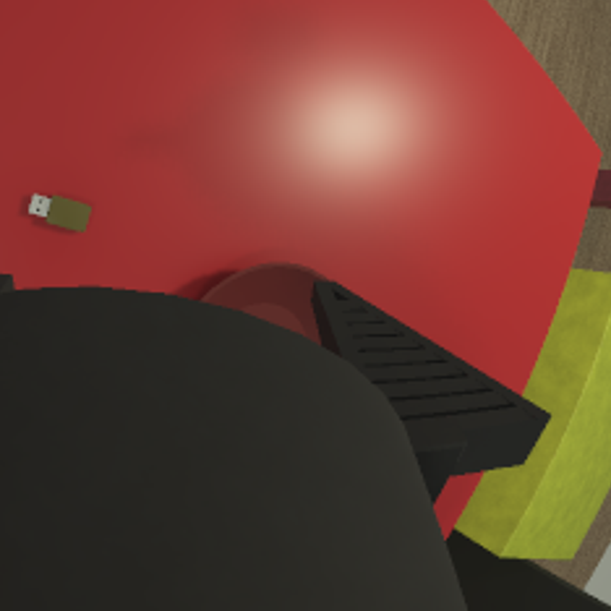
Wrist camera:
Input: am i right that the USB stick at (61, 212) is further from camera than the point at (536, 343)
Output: nope
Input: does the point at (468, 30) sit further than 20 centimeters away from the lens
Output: yep
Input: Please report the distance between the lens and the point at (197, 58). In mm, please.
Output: 318
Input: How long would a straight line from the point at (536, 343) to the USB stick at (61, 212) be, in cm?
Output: 52.7
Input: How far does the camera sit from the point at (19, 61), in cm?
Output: 25.9
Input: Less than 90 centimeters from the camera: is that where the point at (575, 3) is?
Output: nope
